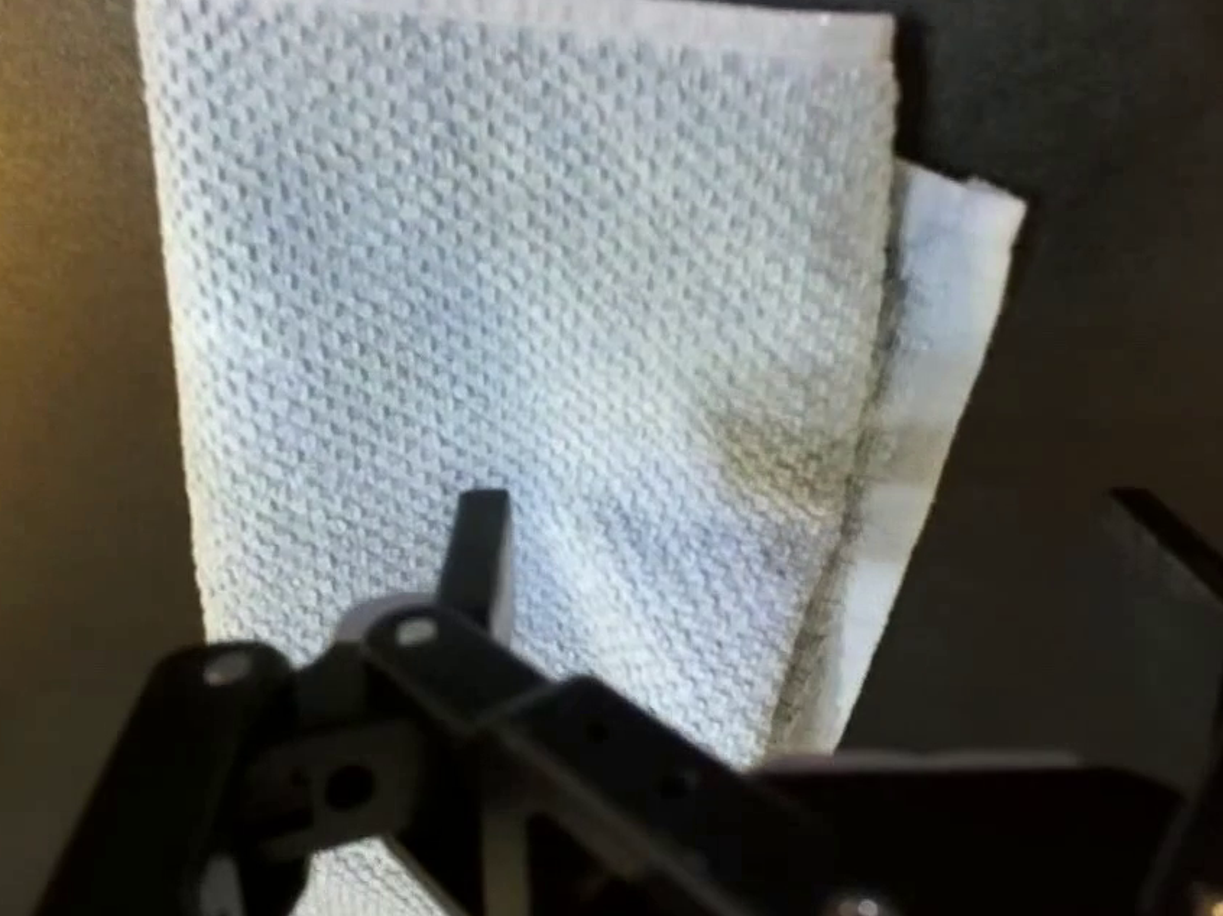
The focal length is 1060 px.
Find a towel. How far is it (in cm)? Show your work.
Position in the image: (528, 189)
Edge pixels: (172, 325), (961, 404)
Apparent span = √((961 - 172)² + (404 - 325)²) = 793 px
Actual span ≈ 16.1 cm
Depth = focal length × actual span / apparent span = 1060 × 16.1 / 793 = 21.5 cm
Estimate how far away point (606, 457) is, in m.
0.227
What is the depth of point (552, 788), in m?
0.086
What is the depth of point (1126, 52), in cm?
18.1
